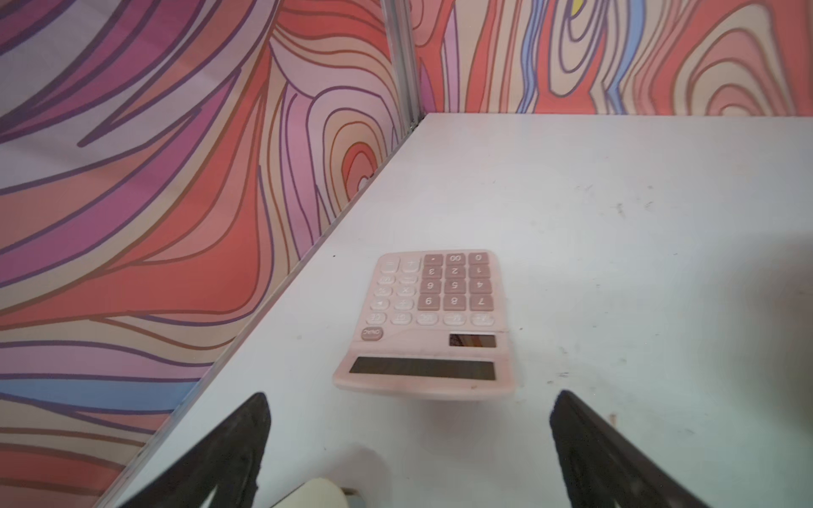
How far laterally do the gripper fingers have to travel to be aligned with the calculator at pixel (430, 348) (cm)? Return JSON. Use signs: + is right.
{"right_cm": 1.8}
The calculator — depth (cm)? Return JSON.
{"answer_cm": 21.0}
